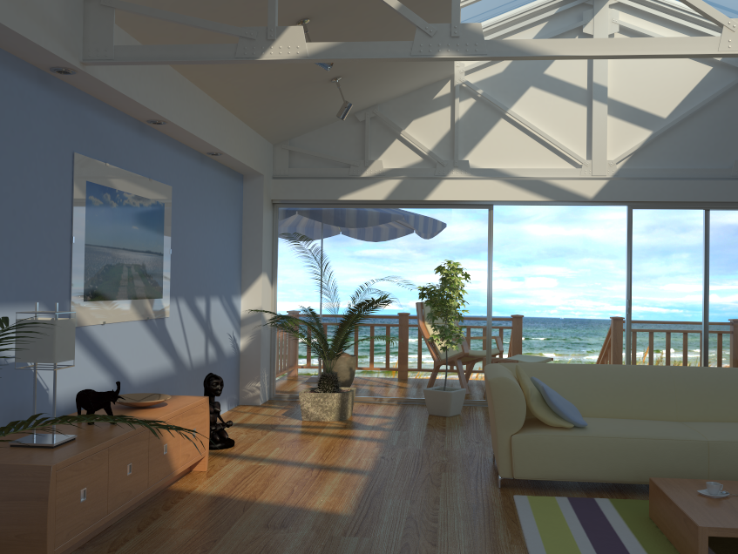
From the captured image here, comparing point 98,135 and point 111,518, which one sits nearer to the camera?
point 111,518

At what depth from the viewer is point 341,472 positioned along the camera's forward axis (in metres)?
4.79

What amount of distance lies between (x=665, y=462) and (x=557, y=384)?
3.01 ft

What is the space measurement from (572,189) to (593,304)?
686cm

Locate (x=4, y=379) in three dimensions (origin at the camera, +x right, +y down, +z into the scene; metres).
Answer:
(-1.67, 0.47, 3.57)

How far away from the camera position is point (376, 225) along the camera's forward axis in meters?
7.71

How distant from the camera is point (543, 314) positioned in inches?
549

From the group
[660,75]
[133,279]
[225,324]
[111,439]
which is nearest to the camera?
[111,439]

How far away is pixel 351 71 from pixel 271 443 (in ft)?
10.0

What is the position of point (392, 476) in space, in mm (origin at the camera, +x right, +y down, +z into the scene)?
(143, 1214, 4696)

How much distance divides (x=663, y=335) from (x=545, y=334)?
6.62 meters

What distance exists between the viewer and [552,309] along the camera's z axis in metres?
13.9

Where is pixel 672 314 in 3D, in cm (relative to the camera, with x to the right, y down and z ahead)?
(289, 35, 732)

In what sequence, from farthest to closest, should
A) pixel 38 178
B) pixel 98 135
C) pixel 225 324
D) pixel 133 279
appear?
pixel 225 324
pixel 133 279
pixel 98 135
pixel 38 178

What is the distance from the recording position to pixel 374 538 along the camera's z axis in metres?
3.55

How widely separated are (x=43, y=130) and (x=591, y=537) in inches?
129

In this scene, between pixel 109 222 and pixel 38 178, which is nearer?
pixel 38 178

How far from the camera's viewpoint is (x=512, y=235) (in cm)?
1401

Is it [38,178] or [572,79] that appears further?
[572,79]

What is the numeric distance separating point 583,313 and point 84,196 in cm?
1102

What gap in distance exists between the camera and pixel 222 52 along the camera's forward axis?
3.75 metres

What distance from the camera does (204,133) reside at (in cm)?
567

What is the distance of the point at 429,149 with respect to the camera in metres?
7.63
